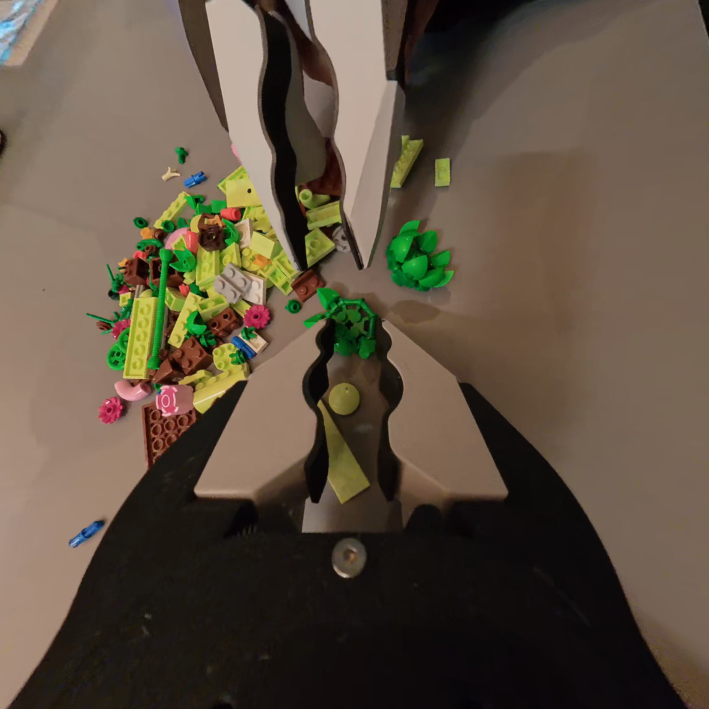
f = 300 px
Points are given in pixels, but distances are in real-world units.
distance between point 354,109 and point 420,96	5 in
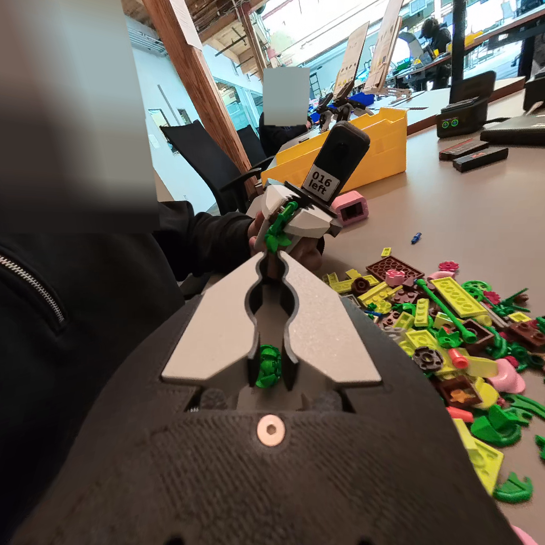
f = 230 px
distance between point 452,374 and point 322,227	5 in
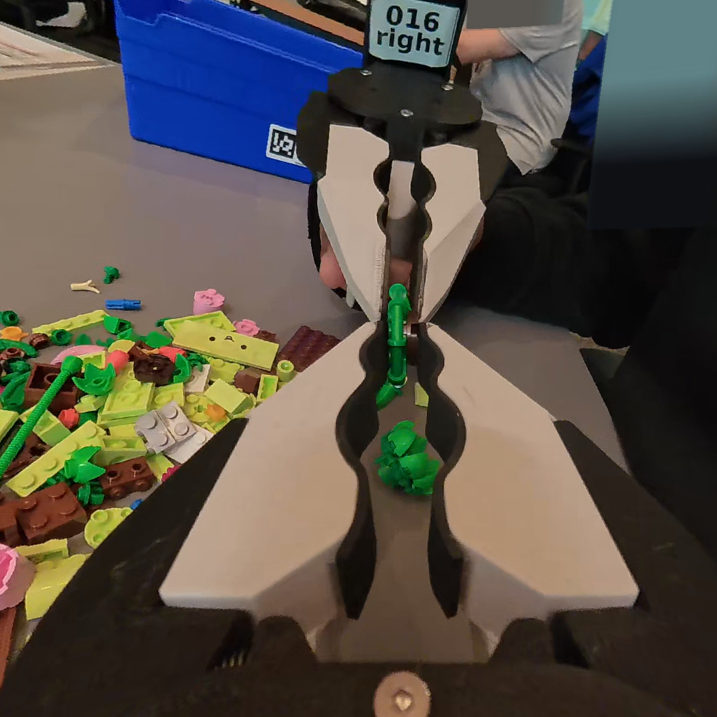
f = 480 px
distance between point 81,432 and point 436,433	6 in
